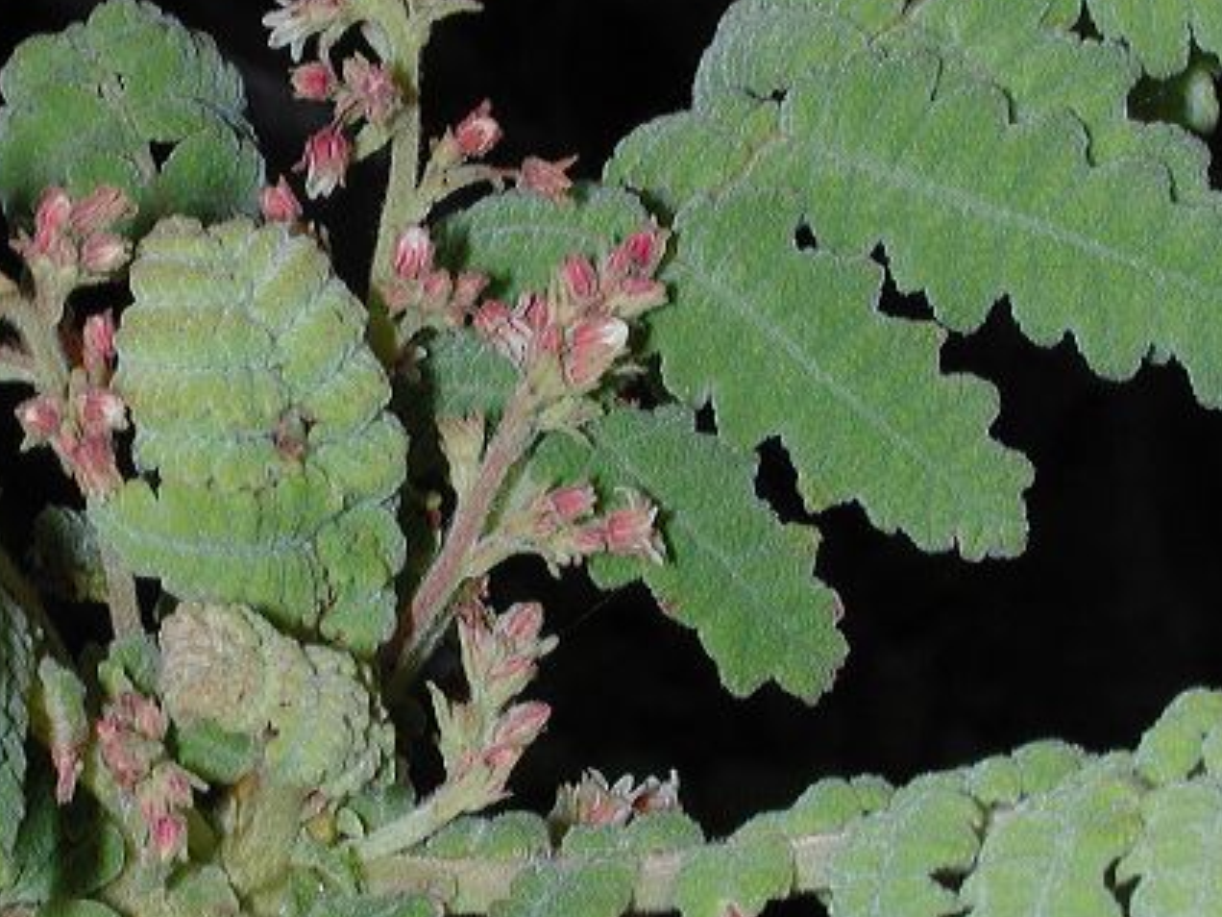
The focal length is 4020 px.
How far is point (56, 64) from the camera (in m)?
0.344
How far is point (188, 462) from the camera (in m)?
0.302
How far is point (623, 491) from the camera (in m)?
0.333
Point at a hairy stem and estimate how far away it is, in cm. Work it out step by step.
Position in the image: (462, 537)
Opposite edges: (393, 693), (528, 390)
Size in pixels = sqrt((528 - 393)^2 + (693 - 390)^2) = 332 px
True size: about 2.6 cm
Distance from the camera = focal length * true size / size in pixels = 4020 * 2.6 / 332 = 31.5 cm
